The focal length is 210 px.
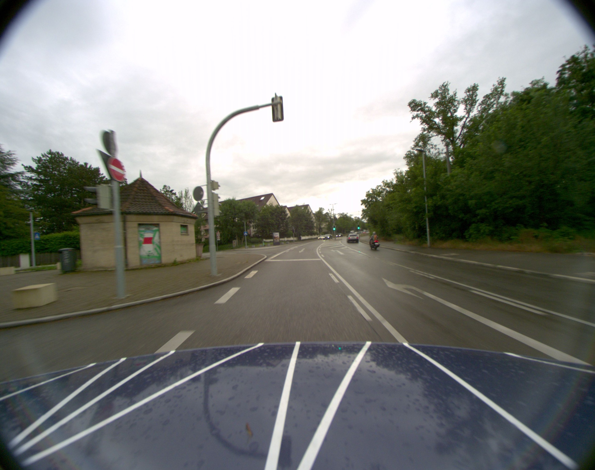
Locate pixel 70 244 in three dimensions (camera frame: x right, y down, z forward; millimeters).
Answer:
(-24445, 784, 22395)

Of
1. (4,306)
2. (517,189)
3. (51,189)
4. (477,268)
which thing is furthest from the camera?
(51,189)

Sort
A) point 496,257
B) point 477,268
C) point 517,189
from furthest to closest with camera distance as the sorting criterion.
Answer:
point 517,189, point 496,257, point 477,268

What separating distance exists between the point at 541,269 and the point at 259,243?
140 feet

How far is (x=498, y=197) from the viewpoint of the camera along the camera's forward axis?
45.5ft

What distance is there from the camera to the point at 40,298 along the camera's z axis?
193 inches

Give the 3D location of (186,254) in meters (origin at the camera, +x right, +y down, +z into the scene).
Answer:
(-6.23, 0.96, 11.65)

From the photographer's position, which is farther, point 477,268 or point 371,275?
point 477,268

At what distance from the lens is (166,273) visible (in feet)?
29.6

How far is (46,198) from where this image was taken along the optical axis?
29.9 metres

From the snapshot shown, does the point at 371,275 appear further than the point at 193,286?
Yes

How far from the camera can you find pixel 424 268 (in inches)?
372

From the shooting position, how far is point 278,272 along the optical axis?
9.53 meters

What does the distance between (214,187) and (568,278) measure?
39.5ft

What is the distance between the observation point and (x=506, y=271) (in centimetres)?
773

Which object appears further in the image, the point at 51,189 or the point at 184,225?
the point at 51,189

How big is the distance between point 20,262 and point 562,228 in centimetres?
4164

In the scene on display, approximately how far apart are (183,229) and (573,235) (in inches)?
788

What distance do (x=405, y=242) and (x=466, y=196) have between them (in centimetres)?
1139

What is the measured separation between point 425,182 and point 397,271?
35.2 ft

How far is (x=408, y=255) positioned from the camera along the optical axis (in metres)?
14.6

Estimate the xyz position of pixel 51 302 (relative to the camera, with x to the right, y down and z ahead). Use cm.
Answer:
(-611, 162, 518)

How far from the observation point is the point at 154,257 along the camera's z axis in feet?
33.4
